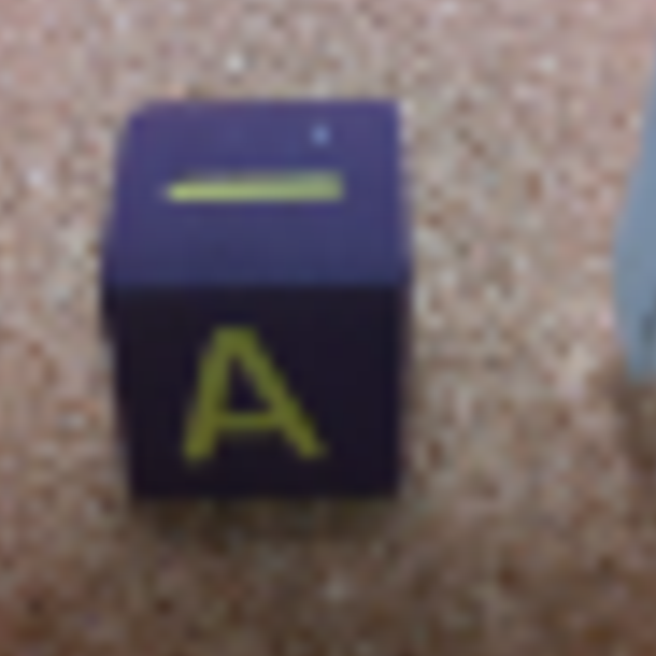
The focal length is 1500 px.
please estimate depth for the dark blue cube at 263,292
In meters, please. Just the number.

0.162

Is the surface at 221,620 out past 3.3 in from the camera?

Yep.

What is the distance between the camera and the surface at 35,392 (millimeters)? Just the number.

199

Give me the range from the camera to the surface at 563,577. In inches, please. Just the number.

6.9

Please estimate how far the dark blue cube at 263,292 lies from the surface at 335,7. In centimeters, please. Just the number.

11.7

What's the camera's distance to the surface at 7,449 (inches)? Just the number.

7.5

